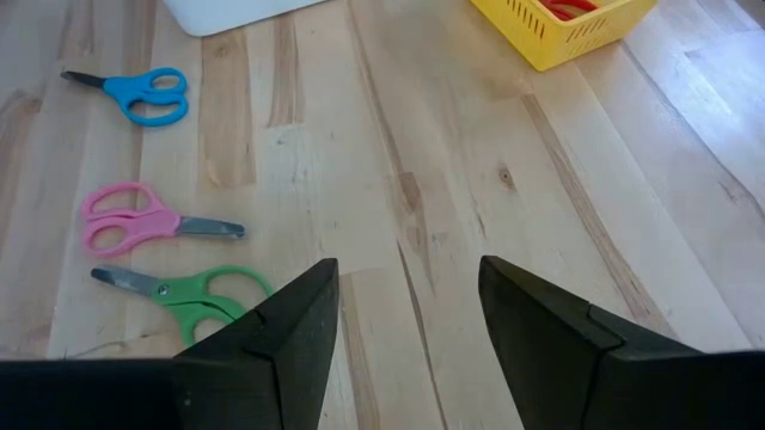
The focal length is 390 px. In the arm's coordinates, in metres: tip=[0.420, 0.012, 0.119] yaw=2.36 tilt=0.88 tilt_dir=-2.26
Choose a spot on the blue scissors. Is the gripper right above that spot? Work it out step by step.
Blue scissors: at (139, 96)
Spot straight below the gripper: (424, 354)
Error right in the image ~ -0.221 m
Error up in the image ~ 0.200 m
Image right, in the arm's axes = (cos(yaw), sin(yaw)) = (cos(2.36), sin(2.36)) = (-0.710, 0.704)
Image up, in the arm's axes = (-sin(yaw), cos(yaw)) = (-0.704, -0.710)
Move = error right * image right + error up * image up = -0.221 * (-0.710, 0.704) + 0.200 * (-0.704, -0.710) = (0.016, -0.298) m
Goal = tip + move = (0.420, 0.012) + (0.016, -0.298) = (0.436, -0.286) m
Length of the move = sqrt(0.016**2 + (-0.298)**2) = 0.298 m
Lined up (within 0.02 m)? 0.298 >= 0.02, so no
